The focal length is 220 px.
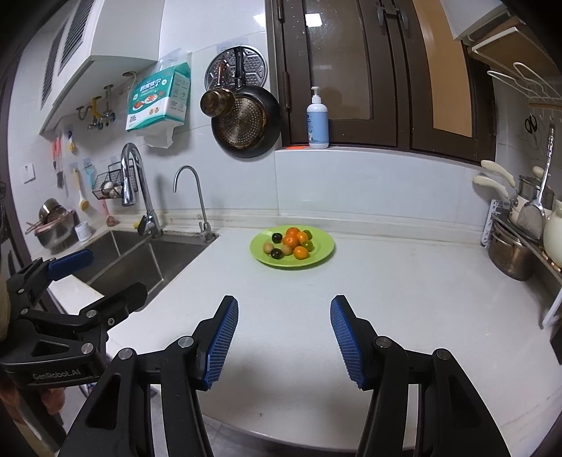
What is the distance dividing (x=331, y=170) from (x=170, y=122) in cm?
52.2

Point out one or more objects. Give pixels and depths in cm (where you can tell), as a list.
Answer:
- green plate (325,248): 54.1 cm
- rack (520,239)
- steel double sink (141,257): 71.7 cm

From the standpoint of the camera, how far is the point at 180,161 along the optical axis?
693mm

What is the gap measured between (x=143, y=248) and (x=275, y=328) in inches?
26.47

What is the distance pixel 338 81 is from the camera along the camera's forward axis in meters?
0.519

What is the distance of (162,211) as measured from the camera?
82.6 cm

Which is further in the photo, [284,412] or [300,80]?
[300,80]

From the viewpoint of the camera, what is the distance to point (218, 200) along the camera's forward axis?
72.9cm

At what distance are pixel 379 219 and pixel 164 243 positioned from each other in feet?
2.476

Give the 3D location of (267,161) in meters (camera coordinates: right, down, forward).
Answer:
(-0.049, -0.240, 0.619)

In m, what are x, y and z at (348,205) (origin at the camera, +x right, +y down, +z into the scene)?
(0.191, -0.109, 0.618)

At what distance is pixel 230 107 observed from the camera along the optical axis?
51.0 centimetres

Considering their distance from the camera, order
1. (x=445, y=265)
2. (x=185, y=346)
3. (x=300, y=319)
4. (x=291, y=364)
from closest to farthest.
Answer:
(x=185, y=346) → (x=291, y=364) → (x=300, y=319) → (x=445, y=265)

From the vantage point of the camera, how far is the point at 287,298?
1.353ft

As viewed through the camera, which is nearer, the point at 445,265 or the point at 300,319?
the point at 300,319

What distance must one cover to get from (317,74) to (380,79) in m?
0.196

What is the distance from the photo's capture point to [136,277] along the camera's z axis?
69.2 centimetres

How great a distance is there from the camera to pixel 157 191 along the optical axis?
31.00 inches
